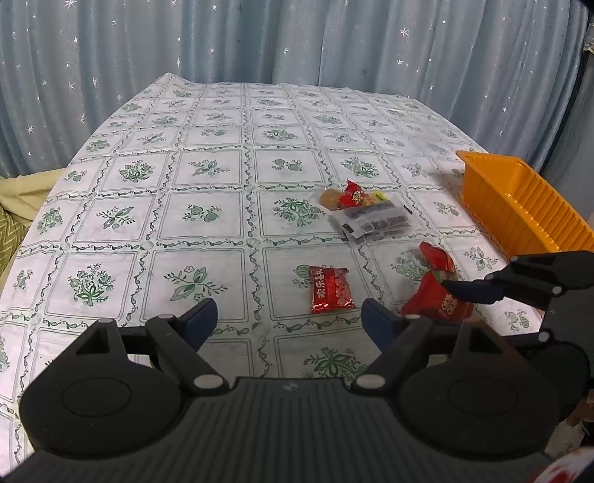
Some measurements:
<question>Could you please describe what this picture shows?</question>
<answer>A black gripper is in front of a table with a patterned cloth, on which there are several small packets and a plastic basket, with a curtain behind.</answer>
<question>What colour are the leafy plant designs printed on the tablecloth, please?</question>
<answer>Green.</answer>
<question>Is the flat red packet at (330, 290) or the blue starred curtain at (297, 41) the nearer one?</question>
<answer>flat red packet</answer>
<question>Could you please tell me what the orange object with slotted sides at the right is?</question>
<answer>It is a plastic basket.</answer>
